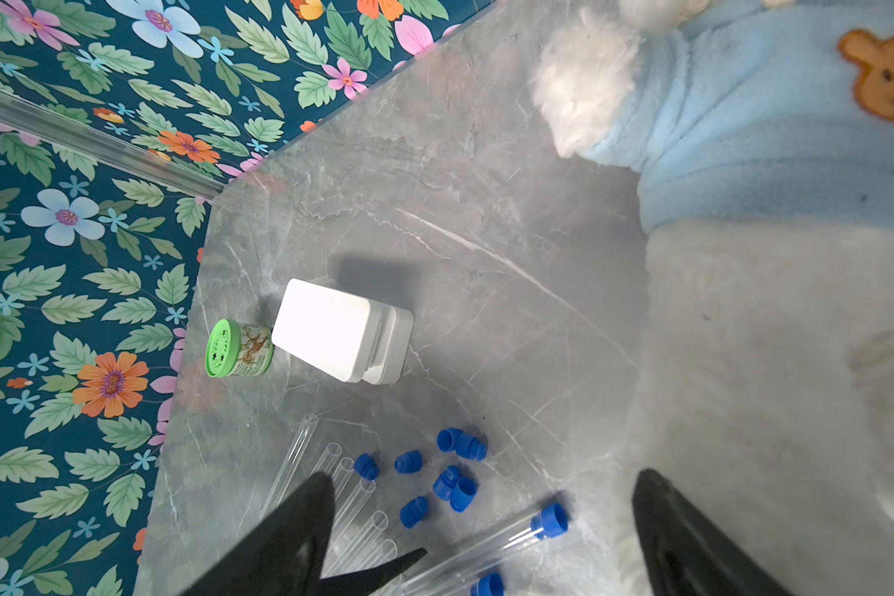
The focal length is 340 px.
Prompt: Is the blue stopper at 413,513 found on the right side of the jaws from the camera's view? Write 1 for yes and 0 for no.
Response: 0

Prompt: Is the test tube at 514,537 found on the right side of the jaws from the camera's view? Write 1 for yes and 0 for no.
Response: 1

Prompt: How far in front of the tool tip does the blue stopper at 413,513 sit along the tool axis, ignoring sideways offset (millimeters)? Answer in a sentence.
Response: Along the gripper's pointing direction, the blue stopper at 413,513 lies ahead of the fingertips by 103 mm.

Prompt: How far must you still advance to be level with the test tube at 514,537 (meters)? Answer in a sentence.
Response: In the gripper's forward direction, the gap from the tips to the test tube at 514,537 measures 0.075 m.

